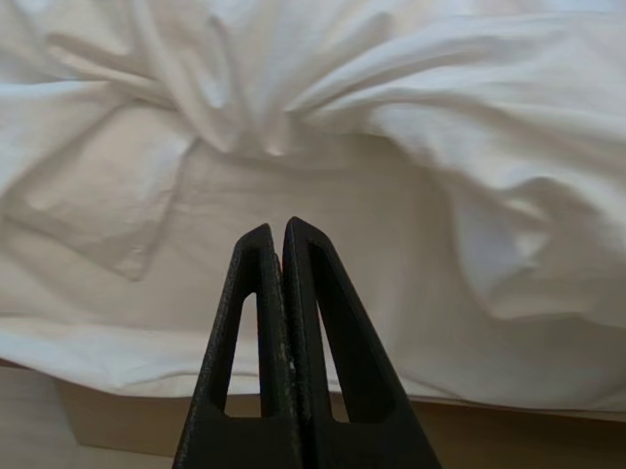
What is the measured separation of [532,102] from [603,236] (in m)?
0.068

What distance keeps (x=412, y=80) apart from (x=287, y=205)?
0.192 metres

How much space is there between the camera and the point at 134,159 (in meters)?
0.463

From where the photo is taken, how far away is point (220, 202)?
0.482 meters

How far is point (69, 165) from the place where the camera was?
0.461m

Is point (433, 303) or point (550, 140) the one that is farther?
point (433, 303)

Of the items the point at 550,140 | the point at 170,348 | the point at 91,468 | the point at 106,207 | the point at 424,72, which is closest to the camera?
the point at 550,140

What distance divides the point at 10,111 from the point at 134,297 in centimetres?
20.6

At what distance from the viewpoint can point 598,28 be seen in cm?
27.9

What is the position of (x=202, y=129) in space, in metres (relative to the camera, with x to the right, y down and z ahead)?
(-0.084, -0.079, 0.437)

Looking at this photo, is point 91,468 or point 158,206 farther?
point 91,468

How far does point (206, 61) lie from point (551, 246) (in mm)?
254

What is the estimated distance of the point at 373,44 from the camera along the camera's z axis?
0.344 m

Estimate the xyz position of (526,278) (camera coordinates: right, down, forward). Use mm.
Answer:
(111, 24, 327)

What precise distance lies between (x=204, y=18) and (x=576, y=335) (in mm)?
387

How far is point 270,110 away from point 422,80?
0.117 metres

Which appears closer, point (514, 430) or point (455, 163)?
point (455, 163)

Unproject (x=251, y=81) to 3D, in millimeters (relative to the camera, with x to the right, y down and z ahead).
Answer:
(-42, -101, 389)

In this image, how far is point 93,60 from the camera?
0.427m

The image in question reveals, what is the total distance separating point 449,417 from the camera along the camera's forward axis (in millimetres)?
649

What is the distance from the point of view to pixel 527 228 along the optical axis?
0.302 meters

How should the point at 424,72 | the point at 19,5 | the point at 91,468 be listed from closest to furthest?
the point at 424,72
the point at 19,5
the point at 91,468

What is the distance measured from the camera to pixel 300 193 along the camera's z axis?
475 mm
